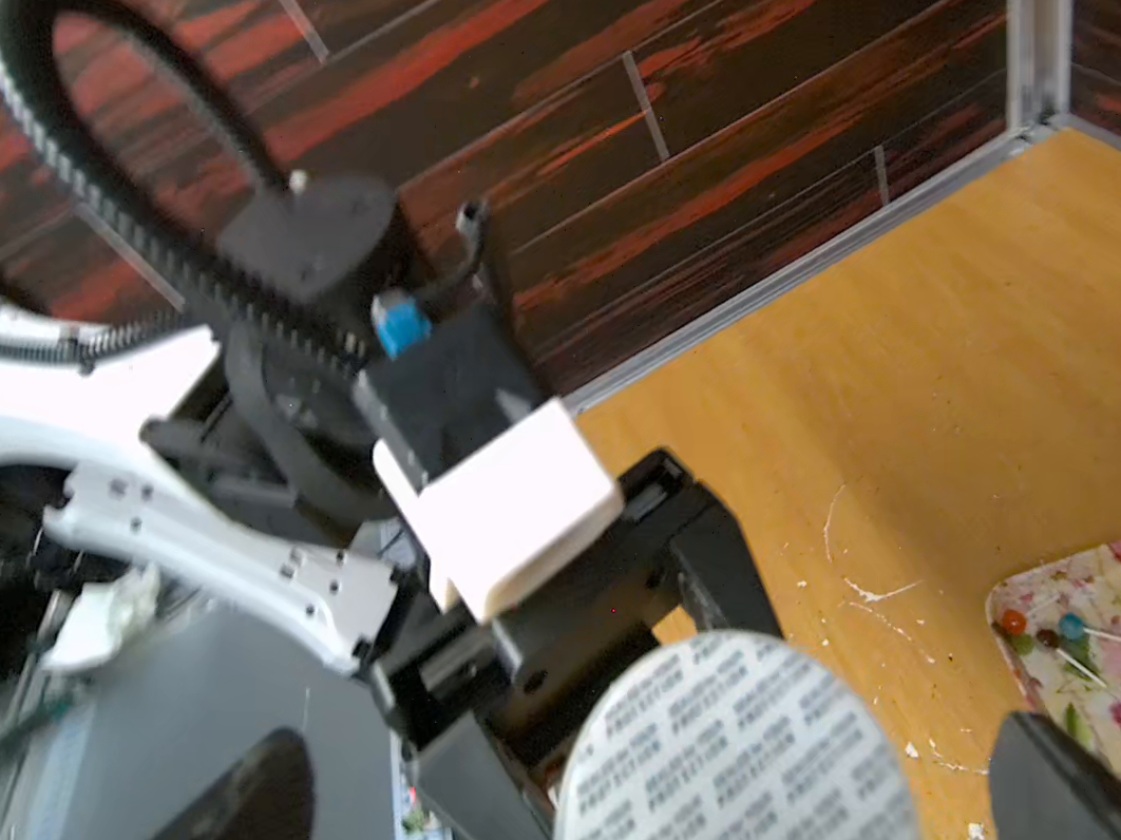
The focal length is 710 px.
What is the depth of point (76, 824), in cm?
65.5
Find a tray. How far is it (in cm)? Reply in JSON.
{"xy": [1029, 596], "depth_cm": 47.5}
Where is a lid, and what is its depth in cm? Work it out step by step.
Pixel: (744, 825)
Edge pixels: (556, 812), (915, 812)
Size in pixels = 915 - 556 = 359 px
Actual size ≈ 5.3 cm
Depth = focal length × actual size / size in pixels = 710 × 5.3 / 359 = 10.5 cm
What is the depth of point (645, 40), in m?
0.650
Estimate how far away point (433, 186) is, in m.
0.656
